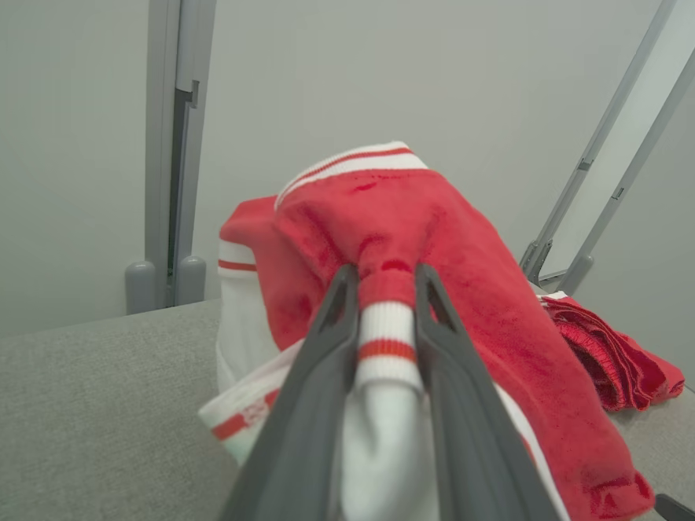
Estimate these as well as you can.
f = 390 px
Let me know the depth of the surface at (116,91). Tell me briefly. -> The estimated depth of the surface at (116,91) from the camera is 46 centimeters.
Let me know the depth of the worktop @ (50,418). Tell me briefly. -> The estimated depth of the worktop @ (50,418) from the camera is 23 centimeters.
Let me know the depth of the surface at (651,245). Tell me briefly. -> The estimated depth of the surface at (651,245) from the camera is 81 centimeters.
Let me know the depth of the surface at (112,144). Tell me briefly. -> The estimated depth of the surface at (112,144) from the camera is 49 centimeters.
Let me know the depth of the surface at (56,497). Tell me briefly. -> The estimated depth of the surface at (56,497) from the camera is 20 centimeters.
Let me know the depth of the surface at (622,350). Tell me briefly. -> The estimated depth of the surface at (622,350) from the camera is 36 centimeters.
